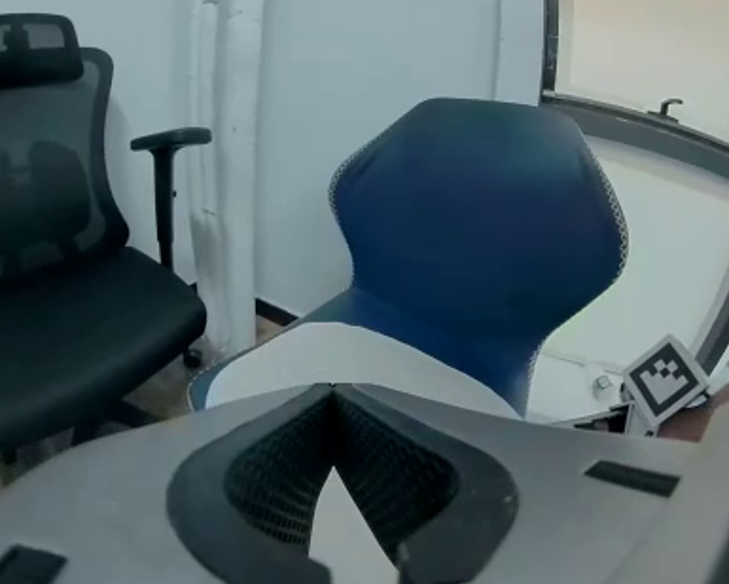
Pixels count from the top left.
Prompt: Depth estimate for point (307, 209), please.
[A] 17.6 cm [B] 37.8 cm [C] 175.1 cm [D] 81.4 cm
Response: [D] 81.4 cm

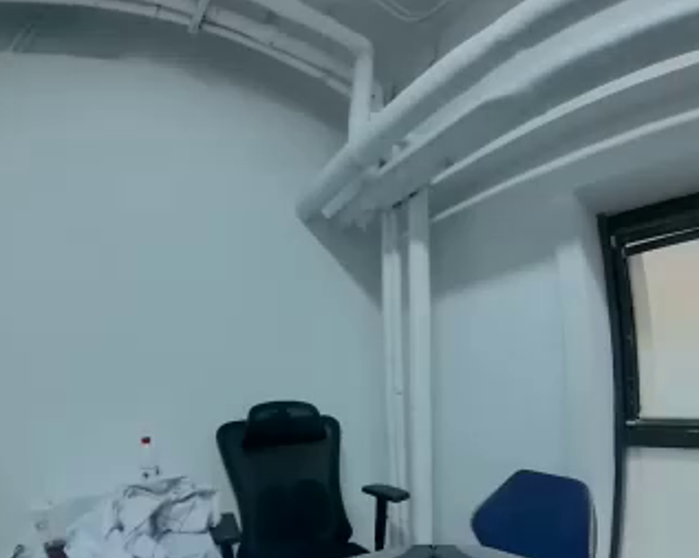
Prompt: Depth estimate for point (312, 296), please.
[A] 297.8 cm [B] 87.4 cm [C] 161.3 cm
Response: [C] 161.3 cm

